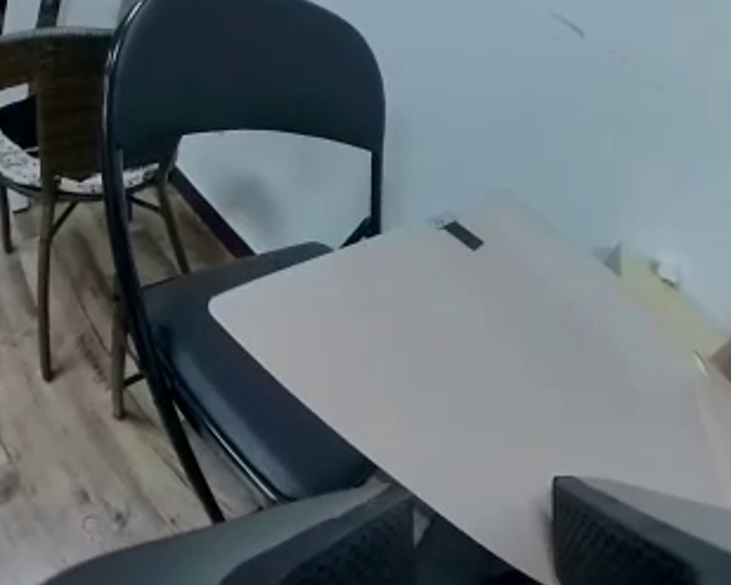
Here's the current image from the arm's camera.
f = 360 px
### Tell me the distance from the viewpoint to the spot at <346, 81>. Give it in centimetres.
About 53.2cm.

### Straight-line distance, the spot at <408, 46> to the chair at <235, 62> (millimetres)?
Approximately 399mm.

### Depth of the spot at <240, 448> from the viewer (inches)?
The spot at <240, 448> sits about 15.0in away.

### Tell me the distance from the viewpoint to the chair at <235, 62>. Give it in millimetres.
Maybe 421mm.

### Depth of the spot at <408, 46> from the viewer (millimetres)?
Maybe 657mm.

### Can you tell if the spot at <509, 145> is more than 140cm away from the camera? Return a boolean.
false

